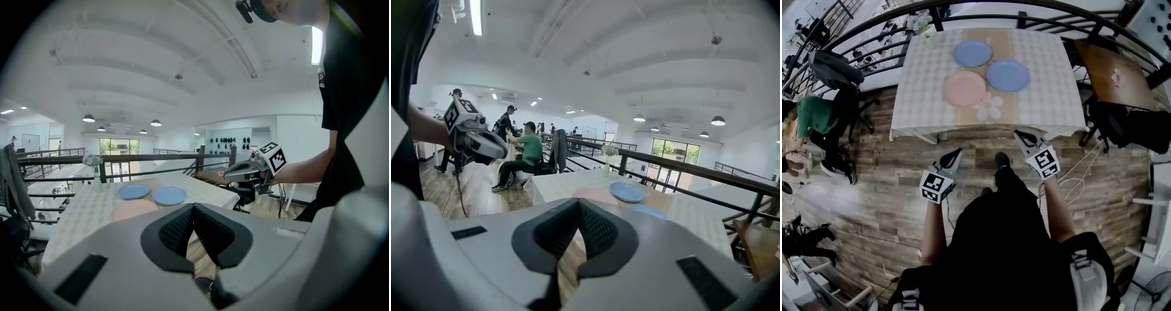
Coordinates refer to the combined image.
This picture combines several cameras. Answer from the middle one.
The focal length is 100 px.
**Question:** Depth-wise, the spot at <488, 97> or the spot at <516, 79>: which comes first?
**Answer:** The spot at <516, 79>.

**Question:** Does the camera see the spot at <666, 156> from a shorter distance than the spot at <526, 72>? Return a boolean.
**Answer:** False

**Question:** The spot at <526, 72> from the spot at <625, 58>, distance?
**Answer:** Approx. 2.88 meters.

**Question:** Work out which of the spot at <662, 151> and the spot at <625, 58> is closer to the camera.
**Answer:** The spot at <625, 58>.

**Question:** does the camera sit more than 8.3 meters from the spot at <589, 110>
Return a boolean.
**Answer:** False

